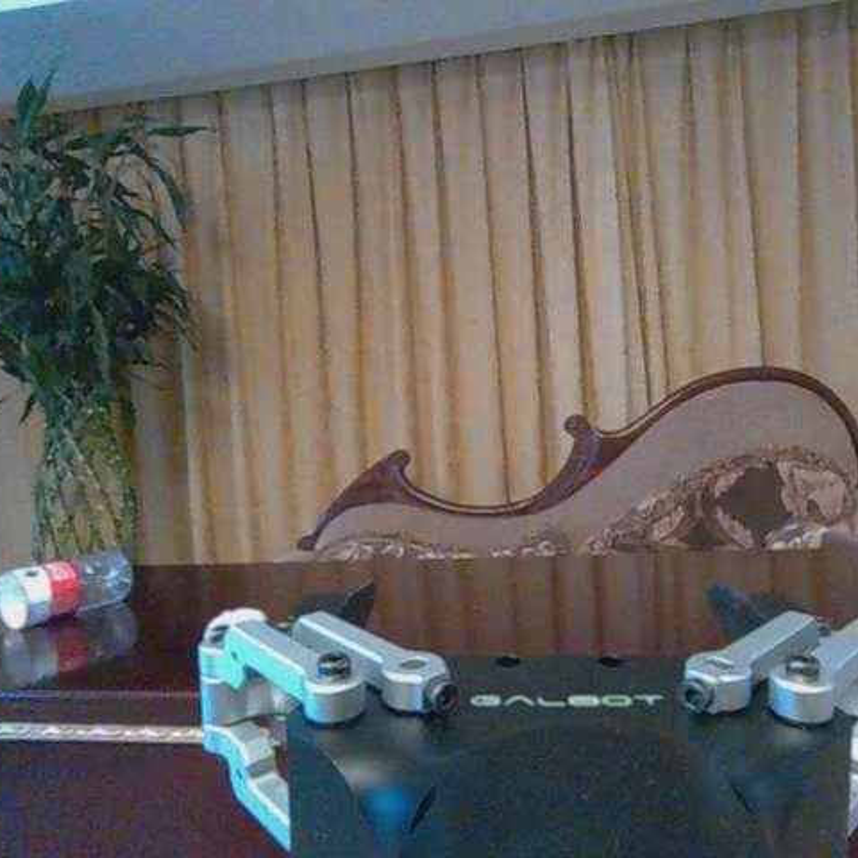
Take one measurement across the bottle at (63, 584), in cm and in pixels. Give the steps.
Real span: about 6.0 cm
Opposite edges: (58, 561), (71, 613)
Span in the image = sqrt((71 - 58)^2 + (613 - 561)^2) = 54 px
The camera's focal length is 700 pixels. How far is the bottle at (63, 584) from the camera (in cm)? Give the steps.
Distance = focal length * real span / span in the image = 700 * 6.0 / 54 = 77.8 cm
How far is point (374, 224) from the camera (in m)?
2.713
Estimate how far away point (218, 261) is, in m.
2.821
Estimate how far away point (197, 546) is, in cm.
287.7
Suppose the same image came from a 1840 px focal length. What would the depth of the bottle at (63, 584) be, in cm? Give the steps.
Distance = focal length * real span / span in the image = 1840 * 6.0 / 54 = 204.4 cm
